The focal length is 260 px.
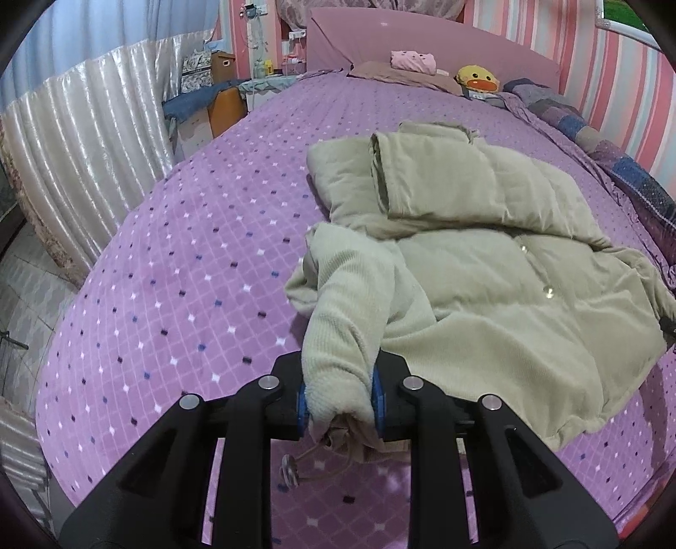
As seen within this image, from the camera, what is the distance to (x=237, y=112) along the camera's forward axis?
59.29 inches

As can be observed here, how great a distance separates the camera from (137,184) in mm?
998

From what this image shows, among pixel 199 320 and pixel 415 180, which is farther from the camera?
pixel 415 180

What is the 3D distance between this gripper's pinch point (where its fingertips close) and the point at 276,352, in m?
0.100

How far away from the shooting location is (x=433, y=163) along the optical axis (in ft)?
0.969

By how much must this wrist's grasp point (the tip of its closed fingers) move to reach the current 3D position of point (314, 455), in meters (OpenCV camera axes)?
(-0.016, 0.099, 0.023)

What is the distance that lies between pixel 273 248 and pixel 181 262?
11.4 cm

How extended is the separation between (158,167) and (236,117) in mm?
713

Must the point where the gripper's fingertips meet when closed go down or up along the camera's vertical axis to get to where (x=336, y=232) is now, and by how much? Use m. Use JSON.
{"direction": "up", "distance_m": 0.056}

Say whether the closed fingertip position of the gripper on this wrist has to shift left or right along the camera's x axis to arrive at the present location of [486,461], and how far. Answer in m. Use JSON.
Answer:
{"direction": "right", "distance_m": 0.039}

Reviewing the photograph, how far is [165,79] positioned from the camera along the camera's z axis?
1147 mm

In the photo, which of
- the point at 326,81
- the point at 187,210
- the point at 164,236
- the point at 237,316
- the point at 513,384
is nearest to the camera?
the point at 513,384

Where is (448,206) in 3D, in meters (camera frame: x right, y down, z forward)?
(0.121, -0.070, 0.263)

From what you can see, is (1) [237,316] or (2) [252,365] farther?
(1) [237,316]

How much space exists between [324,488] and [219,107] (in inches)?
76.27

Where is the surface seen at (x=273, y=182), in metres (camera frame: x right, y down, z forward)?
(-0.098, -0.135, 0.379)

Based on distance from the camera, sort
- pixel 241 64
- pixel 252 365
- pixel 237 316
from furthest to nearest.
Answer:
pixel 241 64, pixel 237 316, pixel 252 365

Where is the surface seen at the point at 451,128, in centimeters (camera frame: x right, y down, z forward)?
(21.5, -26.8, 40.9)

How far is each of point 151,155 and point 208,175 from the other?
1.088 m

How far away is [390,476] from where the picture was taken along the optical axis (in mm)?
142

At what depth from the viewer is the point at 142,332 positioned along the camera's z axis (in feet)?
0.672

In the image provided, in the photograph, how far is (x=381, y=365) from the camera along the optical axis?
8.7 cm

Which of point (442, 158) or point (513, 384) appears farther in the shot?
point (442, 158)

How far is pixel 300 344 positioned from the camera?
0.706ft

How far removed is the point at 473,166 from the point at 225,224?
12.94 inches

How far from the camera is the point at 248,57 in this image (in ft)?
4.808

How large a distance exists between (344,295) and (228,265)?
0.198 m
